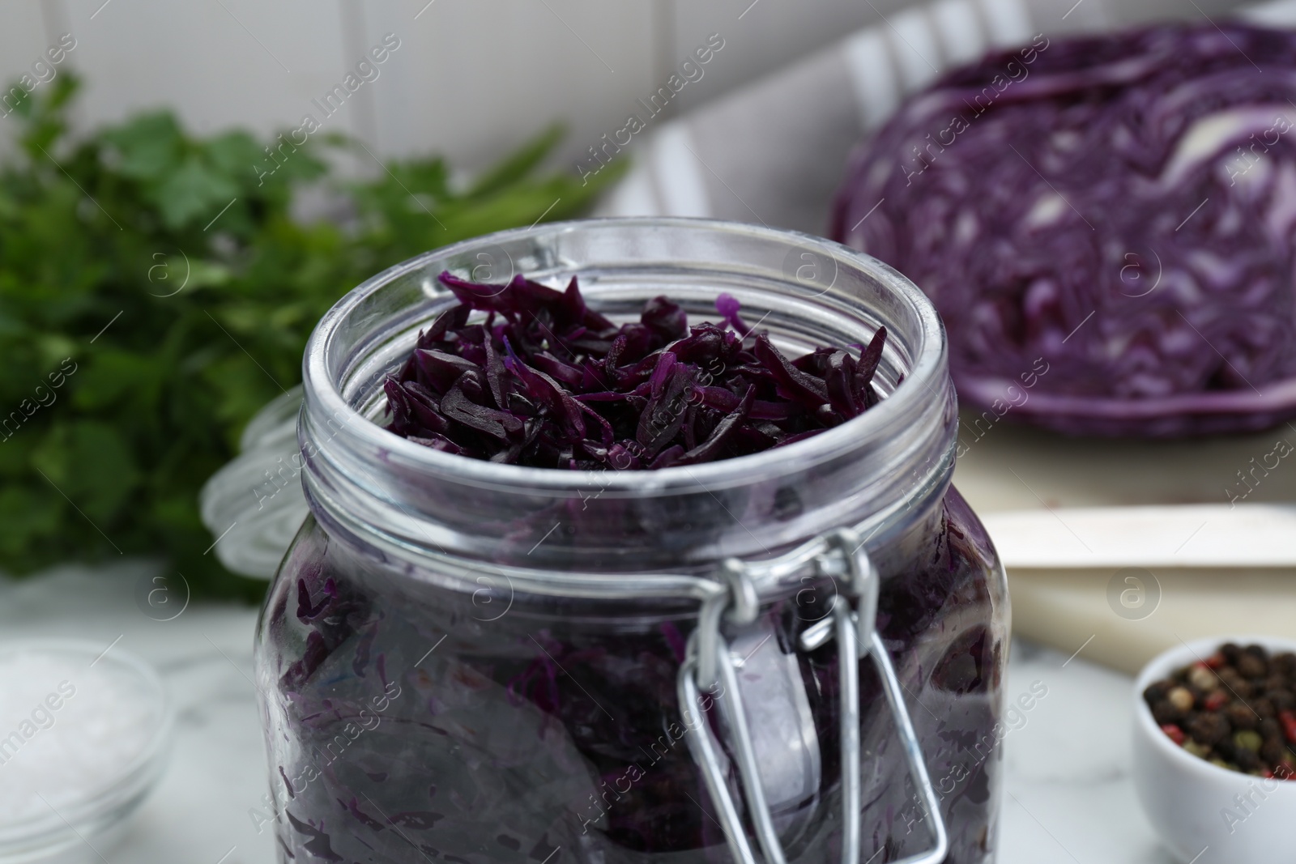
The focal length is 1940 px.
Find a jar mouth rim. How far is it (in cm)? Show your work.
Position in the image: (665, 475)
Edge pixels: (308, 393), (940, 367)
Span in the image = sqrt((940 - 308)^2 + (393 - 367)^2) = 633 px
Real span ≈ 9.7 cm
Distance = focal length * real span / span in the image = 1940 * 9.7 / 633 = 29.7 cm
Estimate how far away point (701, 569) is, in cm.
29.3
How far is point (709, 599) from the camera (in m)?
0.29
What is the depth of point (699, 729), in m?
0.29
